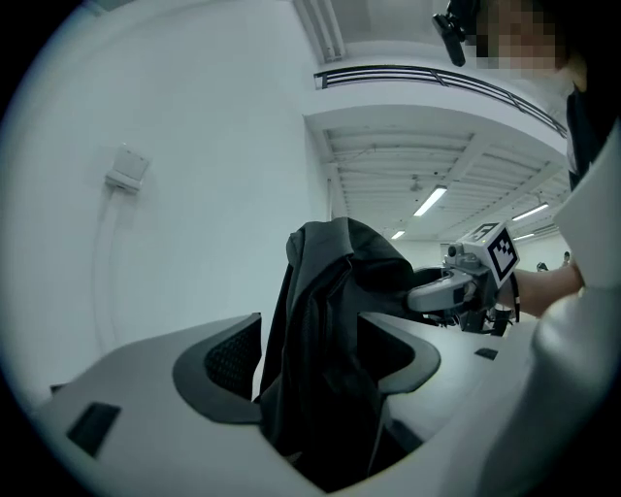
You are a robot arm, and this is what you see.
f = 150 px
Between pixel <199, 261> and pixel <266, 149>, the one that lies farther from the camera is pixel <266, 149>.
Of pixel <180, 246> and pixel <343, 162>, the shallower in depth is pixel <180, 246>.
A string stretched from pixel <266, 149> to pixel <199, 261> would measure 62.4 cm.
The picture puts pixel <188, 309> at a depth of 32.0 cm.
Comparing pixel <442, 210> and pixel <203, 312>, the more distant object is pixel <442, 210>.
